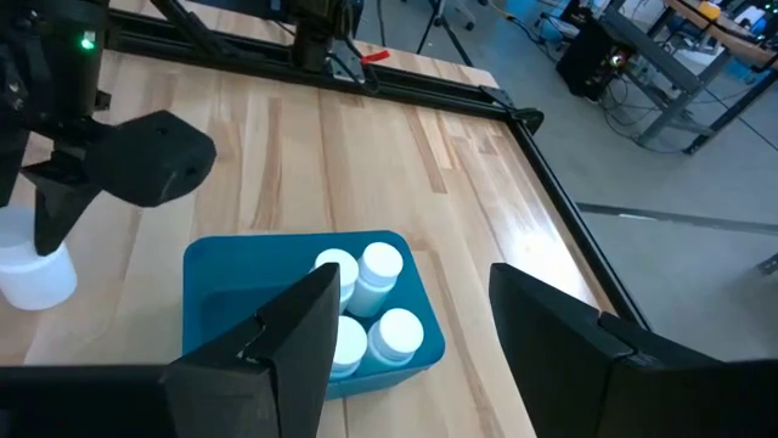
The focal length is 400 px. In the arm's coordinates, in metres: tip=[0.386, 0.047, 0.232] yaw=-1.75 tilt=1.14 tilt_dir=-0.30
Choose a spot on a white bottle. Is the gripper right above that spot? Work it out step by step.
White bottle: pixel (382, 259)
Spot straight below the gripper: below the picture
Offset right in the picture ≈ 0.030 m
Offset up in the picture ≈ 0.144 m
Picture right, in the arm's axes = (cos(yaw), sin(yaw)) = (cos(-1.75), sin(-1.75)) = (-0.178, -0.984)
Picture up, in the arm's axes = (-sin(yaw), cos(yaw)) = (0.984, -0.178)
Move = offset right × picture right + offset up × picture up = 0.030 × (-0.178, -0.984) + 0.144 × (0.984, -0.178) = (0.136, -0.055) m
New position = tip + move = (0.386, 0.047) + (0.136, -0.055) = (0.522, -0.008) m
Length of the move = √(0.136² + (-0.055)²) = 0.147 m
Lined up (within 0.02 m)? 0.147 ≥ 0.02, so no
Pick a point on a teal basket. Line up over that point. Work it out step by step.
Teal basket: pixel (241, 268)
Spot straight below the gripper: below the picture
Offset right in the picture ≈ -0.084 m
Offset up in the picture ≈ 0.138 m
Picture right, in the arm's axes = (cos(yaw), sin(yaw)) = (cos(-1.75), sin(-1.75)) = (-0.178, -0.984)
Picture up, in the arm's axes = (-sin(yaw), cos(yaw)) = (0.984, -0.178)
Move = offset right × picture right + offset up × picture up = -0.084 × (-0.178, -0.984) + 0.138 × (0.984, -0.178) = (0.151, 0.058) m
New position = tip + move = (0.386, 0.047) + (0.151, 0.058) = (0.537, 0.105) m
Length of the move = √(0.151² + 0.058²) = 0.162 m
Lined up before the move (within 0.02 m)? 0.162 ≥ 0.02, so no
